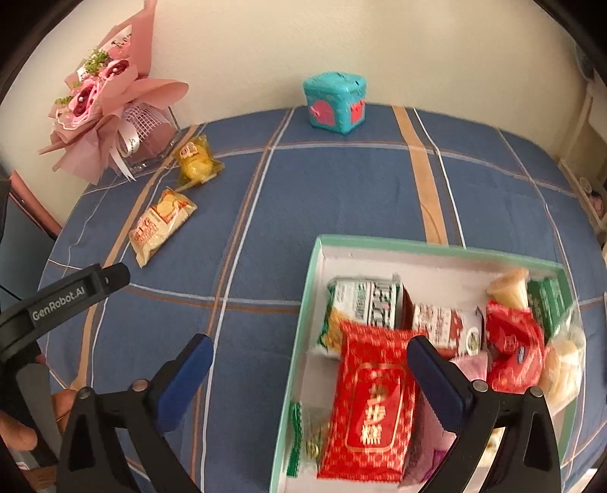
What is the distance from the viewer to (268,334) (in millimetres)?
191

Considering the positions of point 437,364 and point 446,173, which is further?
point 446,173

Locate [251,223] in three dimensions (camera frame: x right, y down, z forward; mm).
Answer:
(-62, -48, 249)

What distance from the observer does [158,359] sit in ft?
0.618

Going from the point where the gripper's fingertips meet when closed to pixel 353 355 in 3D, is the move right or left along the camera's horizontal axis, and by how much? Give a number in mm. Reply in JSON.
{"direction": "right", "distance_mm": 27}

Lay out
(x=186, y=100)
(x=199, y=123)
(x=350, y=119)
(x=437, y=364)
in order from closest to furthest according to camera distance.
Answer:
1. (x=437, y=364)
2. (x=350, y=119)
3. (x=186, y=100)
4. (x=199, y=123)

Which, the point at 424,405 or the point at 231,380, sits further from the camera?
the point at 231,380

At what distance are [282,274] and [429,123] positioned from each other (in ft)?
1.211

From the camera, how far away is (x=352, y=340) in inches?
5.42

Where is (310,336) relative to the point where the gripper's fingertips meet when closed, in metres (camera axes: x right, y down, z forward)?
(0.001, 0.018, 0.048)

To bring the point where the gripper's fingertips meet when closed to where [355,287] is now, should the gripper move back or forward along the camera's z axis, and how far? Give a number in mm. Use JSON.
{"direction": "forward", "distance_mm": 42}

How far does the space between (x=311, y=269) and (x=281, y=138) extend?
249 millimetres

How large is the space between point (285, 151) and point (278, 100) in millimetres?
186

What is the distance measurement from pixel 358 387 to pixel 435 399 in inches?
2.46

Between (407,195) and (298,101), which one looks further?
(298,101)

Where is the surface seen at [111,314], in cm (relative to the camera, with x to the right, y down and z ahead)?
(-25.5, 6.3, 21.9)

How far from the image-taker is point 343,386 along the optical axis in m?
0.129

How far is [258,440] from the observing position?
5.81 inches

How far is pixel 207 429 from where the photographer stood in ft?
0.504

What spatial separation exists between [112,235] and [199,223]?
0.198 meters

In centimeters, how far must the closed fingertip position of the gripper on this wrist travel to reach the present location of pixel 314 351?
3.8

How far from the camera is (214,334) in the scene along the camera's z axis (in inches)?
7.71

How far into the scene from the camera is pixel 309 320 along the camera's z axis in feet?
0.582

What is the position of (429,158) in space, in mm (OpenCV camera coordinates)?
(168, -149, 264)

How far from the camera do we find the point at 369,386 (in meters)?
0.126

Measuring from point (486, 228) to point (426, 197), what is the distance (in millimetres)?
82

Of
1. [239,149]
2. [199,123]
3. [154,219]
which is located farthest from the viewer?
[199,123]
